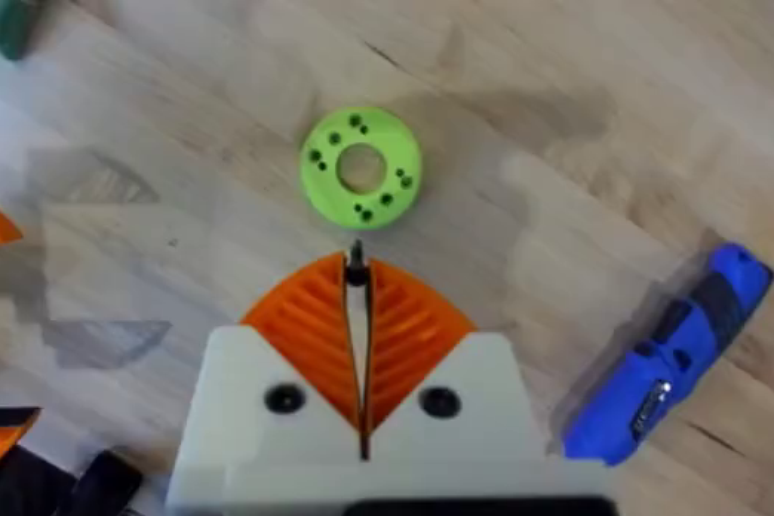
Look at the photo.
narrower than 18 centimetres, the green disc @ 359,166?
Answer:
Yes
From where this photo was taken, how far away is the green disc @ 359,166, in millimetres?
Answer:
Roughly 414 millimetres
